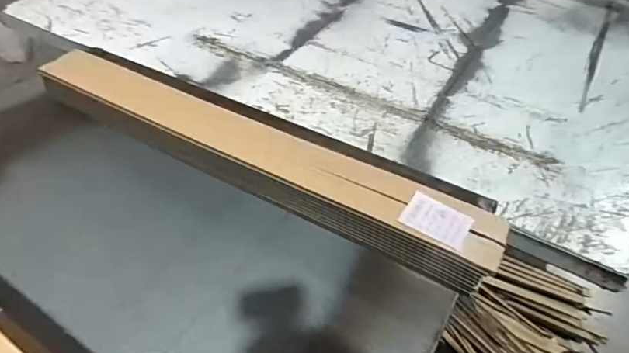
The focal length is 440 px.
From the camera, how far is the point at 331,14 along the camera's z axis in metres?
1.402

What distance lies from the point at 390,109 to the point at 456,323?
81.9cm

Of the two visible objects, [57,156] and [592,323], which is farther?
[592,323]

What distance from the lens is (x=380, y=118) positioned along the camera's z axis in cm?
105.2

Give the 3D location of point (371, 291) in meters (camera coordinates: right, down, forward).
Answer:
(0.094, 0.190, 0.729)

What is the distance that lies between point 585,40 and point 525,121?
0.526 metres

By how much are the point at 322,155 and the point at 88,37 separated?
86.3 cm

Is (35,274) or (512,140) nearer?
(35,274)

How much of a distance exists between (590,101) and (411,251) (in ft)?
2.443

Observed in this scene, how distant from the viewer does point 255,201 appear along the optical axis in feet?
2.871

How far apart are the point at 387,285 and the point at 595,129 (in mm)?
693

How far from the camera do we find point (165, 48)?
4.128ft

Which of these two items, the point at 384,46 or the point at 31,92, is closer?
the point at 31,92

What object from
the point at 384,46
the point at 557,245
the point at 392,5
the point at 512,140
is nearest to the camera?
the point at 557,245

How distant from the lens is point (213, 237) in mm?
883

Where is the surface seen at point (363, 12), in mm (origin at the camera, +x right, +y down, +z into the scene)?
(157, -523, 1410)

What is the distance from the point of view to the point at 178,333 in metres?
0.699

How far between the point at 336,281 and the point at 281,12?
990mm

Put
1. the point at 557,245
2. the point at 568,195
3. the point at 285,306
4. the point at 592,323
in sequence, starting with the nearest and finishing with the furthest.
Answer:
1. the point at 285,306
2. the point at 557,245
3. the point at 568,195
4. the point at 592,323

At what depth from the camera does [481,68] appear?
1.199m

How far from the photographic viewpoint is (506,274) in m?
1.581

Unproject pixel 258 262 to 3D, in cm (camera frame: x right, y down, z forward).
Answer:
(-10.4, 16.2, 83.3)

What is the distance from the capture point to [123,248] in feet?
2.957
